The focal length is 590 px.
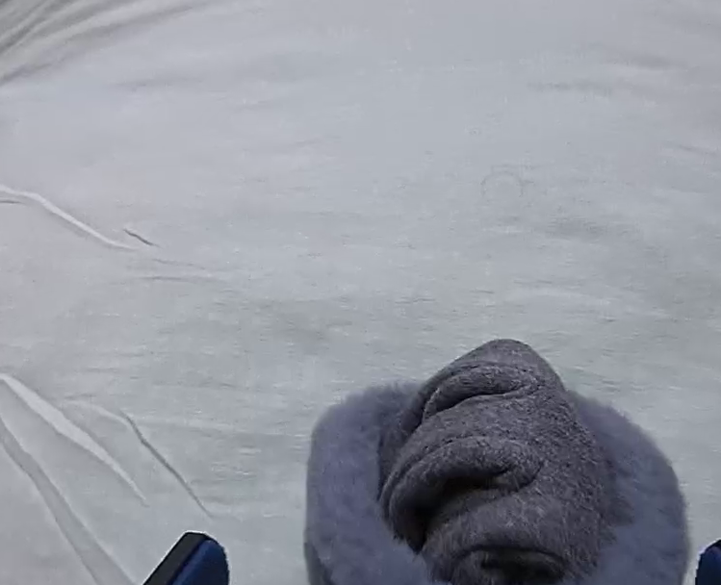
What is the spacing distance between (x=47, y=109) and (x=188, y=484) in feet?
0.799

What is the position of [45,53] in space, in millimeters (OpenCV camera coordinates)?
(-215, -165, 335)

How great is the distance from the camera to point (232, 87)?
265 millimetres

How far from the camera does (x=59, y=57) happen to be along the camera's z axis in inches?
12.84

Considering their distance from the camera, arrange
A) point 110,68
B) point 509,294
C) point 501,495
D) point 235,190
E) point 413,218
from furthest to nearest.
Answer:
point 110,68 → point 235,190 → point 413,218 → point 509,294 → point 501,495

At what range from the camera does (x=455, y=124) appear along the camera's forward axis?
0.228m

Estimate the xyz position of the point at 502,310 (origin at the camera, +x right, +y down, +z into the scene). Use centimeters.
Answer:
(4.5, 0.5, 18.4)

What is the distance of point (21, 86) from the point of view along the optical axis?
321mm

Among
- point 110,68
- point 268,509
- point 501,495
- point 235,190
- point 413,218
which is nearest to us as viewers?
point 501,495

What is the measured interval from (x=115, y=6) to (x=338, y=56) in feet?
0.632

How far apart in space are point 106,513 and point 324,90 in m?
0.188

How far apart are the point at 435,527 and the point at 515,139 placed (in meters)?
0.164

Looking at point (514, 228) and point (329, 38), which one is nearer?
point (514, 228)

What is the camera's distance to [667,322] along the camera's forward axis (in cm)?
17.2

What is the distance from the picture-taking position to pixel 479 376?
0.397ft

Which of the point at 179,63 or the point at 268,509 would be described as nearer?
the point at 268,509

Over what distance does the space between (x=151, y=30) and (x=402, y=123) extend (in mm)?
185

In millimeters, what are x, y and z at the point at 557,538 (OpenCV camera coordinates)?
(32, 41, 89)

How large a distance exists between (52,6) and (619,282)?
438 millimetres

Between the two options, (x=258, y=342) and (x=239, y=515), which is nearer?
(x=239, y=515)

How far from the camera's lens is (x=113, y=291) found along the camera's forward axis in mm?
216

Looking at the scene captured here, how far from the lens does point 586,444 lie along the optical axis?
0.104 metres

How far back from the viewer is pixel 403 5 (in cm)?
27.8
